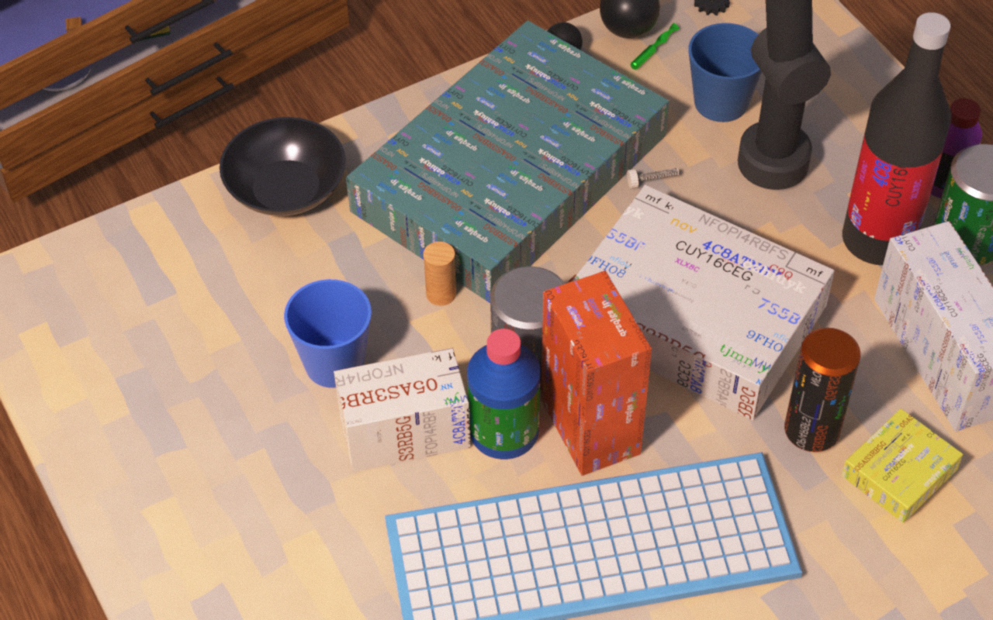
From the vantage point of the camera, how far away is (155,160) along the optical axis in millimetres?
3097

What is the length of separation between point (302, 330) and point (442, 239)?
0.553 ft

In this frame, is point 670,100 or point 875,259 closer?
point 875,259

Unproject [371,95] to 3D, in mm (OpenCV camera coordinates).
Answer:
(-222, -381, 3187)

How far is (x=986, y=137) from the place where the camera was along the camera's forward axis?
311.5cm

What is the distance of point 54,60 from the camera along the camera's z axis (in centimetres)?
278.6

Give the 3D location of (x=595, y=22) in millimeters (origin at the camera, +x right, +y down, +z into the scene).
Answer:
(113, -329, 2048)

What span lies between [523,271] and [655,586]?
31.9cm

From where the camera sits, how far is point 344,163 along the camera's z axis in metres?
1.869

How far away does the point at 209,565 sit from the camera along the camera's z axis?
5.344ft

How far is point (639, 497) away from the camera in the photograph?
1.649 meters

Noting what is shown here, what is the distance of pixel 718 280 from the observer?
5.728ft

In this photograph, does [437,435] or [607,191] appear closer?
[437,435]

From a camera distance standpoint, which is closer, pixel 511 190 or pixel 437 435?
pixel 437 435

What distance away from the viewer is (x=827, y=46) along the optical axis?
6.635ft

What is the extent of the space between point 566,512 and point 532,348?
15.7cm

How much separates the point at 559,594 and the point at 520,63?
0.619 meters
